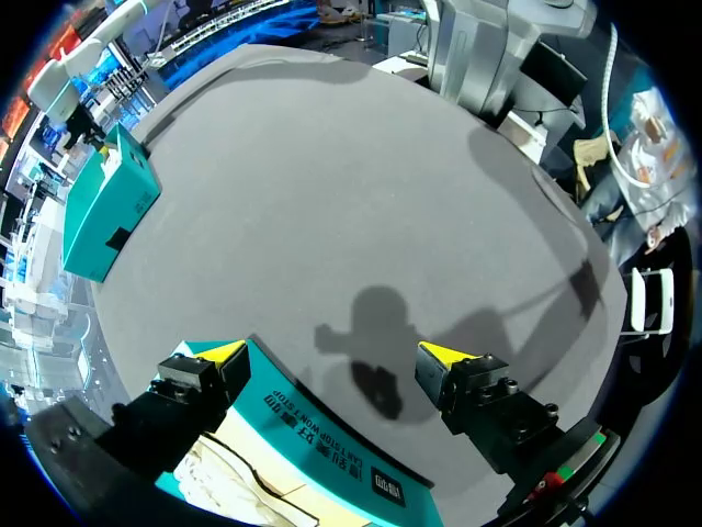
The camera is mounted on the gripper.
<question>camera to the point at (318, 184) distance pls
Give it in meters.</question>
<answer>0.353 m</answer>
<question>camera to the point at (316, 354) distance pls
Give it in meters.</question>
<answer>0.287 m</answer>
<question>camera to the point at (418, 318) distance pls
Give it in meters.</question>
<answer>0.289 m</answer>
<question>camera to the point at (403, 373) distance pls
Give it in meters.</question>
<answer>0.271 m</answer>
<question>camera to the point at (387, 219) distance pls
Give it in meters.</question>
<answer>0.329 m</answer>
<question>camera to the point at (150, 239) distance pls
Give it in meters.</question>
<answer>0.358 m</answer>
